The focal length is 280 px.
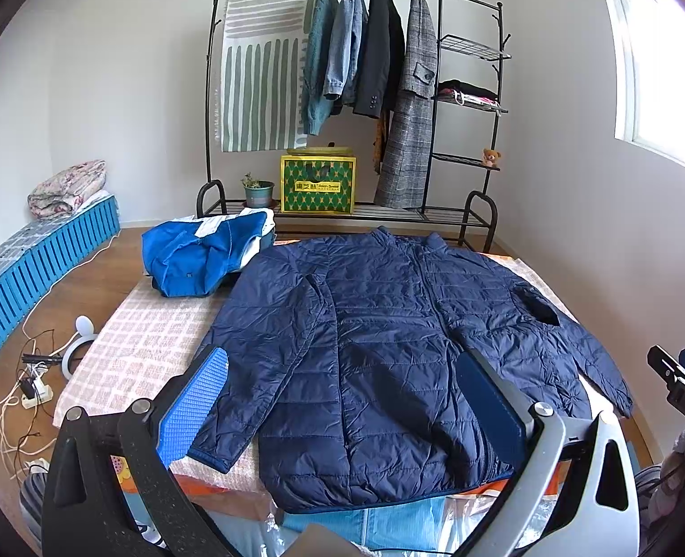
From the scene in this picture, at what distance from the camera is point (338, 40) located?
2.340 ft

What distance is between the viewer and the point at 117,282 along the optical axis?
102.6cm

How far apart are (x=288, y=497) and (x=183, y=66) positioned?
6.247ft

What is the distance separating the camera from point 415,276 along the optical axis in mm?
622

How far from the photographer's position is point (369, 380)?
362 mm

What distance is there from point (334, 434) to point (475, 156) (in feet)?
5.54

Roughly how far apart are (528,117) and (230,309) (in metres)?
1.86

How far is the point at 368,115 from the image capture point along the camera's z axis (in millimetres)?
878

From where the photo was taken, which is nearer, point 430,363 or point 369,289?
point 430,363

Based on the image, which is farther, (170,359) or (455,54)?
(455,54)

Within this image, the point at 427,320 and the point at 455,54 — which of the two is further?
the point at 455,54

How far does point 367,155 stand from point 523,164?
99.6 centimetres

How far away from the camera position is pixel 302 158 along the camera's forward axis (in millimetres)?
1052

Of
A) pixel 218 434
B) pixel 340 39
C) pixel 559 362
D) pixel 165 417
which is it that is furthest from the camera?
pixel 340 39

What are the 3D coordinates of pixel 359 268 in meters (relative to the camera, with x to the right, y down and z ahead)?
(0.039, -0.023, 0.630)

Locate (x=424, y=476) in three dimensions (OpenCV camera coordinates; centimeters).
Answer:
(9.4, 22.7, 24.7)

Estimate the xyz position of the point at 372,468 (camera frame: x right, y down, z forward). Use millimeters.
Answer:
(35, 212, 255)

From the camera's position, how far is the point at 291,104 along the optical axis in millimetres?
965

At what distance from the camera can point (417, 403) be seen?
31.9cm

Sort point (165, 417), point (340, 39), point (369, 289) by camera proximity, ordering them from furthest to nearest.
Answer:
point (340, 39), point (369, 289), point (165, 417)

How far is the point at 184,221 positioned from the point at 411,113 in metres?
0.87

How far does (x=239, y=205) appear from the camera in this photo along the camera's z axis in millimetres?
1334

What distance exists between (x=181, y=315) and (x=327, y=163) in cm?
83.9
